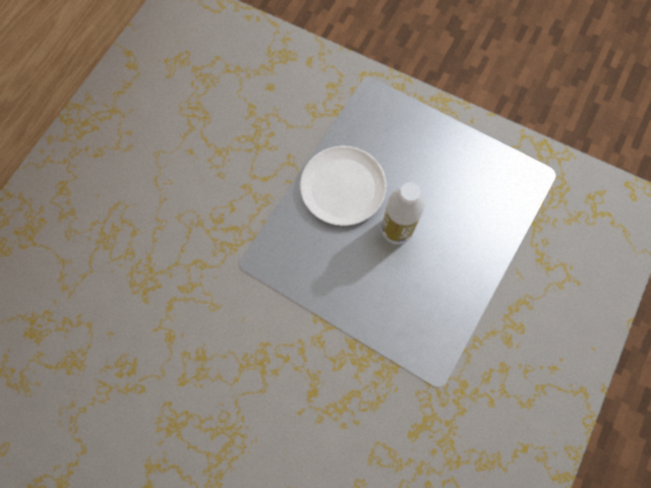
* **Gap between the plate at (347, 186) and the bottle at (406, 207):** 0.7 in
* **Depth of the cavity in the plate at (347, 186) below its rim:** 0.6 in
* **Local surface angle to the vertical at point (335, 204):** 90°
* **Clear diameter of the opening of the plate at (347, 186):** 6.1 in
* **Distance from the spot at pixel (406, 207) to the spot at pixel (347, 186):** 7.8 in
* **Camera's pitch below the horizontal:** 73°
